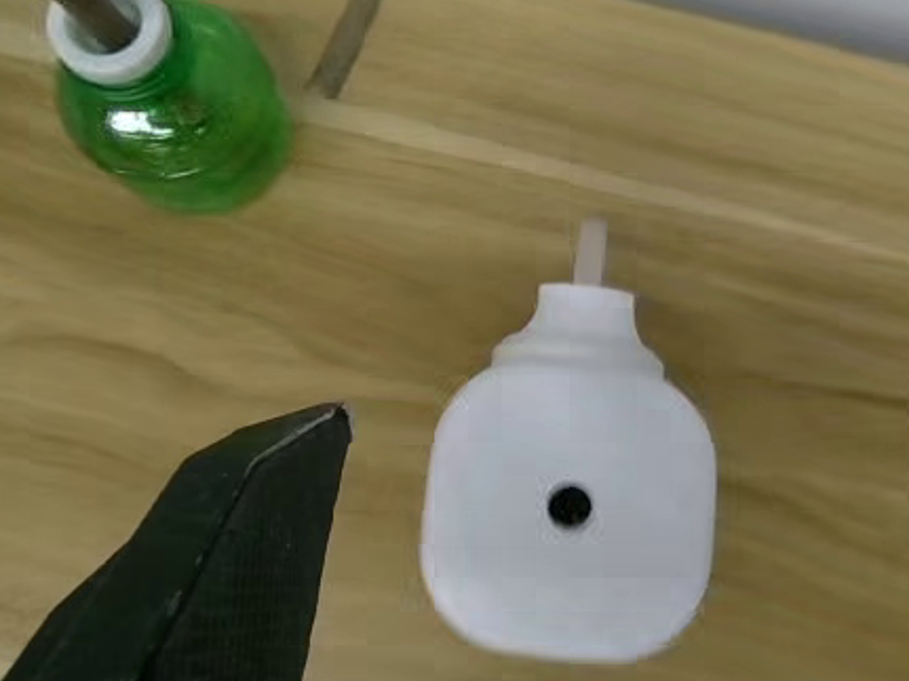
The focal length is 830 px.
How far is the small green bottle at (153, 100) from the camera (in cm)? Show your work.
Real size: about 4.1 cm
Opposite edges: (93, 161), (235, 19)
Size in pixels = sqrt((235 - 93)^2 + (161 - 19)^2) = 201 px
Distance = focal length * real size / size in pixels = 830 * 4.1 / 201 = 16.9 cm
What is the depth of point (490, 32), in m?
0.207
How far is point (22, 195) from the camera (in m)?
0.188
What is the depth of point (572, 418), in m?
0.149
